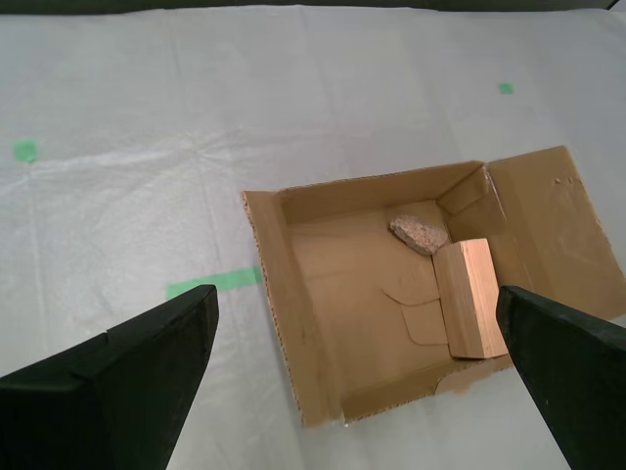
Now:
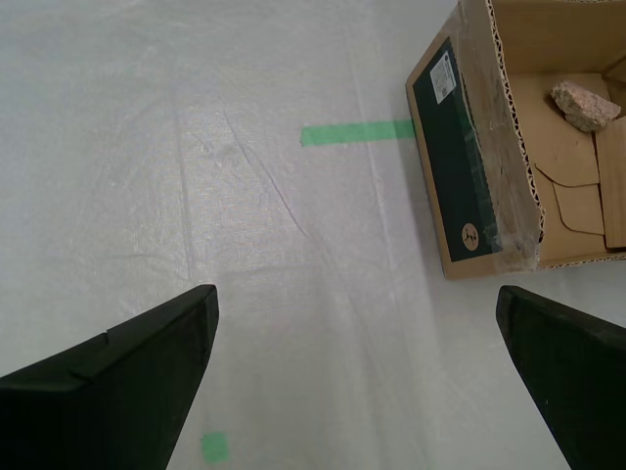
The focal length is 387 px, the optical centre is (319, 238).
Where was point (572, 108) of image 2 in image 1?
[408, 239]
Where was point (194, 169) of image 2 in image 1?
[62, 341]
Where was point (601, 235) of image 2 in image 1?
[445, 344]
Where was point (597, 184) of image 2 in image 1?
[438, 299]
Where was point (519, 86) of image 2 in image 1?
[364, 222]
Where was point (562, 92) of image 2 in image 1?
[397, 227]
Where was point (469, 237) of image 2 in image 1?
hidden
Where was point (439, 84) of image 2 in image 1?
hidden
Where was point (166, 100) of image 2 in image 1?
[36, 278]
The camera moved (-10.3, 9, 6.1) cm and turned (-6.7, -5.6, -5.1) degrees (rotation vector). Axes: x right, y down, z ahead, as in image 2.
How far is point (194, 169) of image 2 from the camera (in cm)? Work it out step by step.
Same point in image 1: (62, 341)
Lens distortion: small
Corrected for the turn = (62, 341) rotated by (6.7, 5.6, 5.1) degrees = (112, 270)
Parallax in y = 270 - 169 = 101 px
Pixels from centre = 270 - 238 = 32 px
Depth = (focal length * move down - pixels from centre * move ahead) / parallax = (387 * 9 - 32 * 6.1) / 101 = (3483 - 195.2) / 101 = 3287.8 / 101 = 32.6 cm
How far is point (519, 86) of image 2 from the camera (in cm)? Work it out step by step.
Same point in image 1: (364, 222)
Lens distortion: small
Corrected for the turn = (364, 222) rotated by (6.7, 5.6, 5.1) degrees = (407, 182)
Parallax in x = 407 - 519 = -112 px
Pixels from centre = 407 - 319 = 88 px
Depth = (focal length * move right - pixels from centre * move ahead) / parallax = (387 * (-10.3) - 88 * 6.1) / (-112) = (-3986.1 - 536.8) / (-112) = -4522.9 / (-112) = 40.4 cm
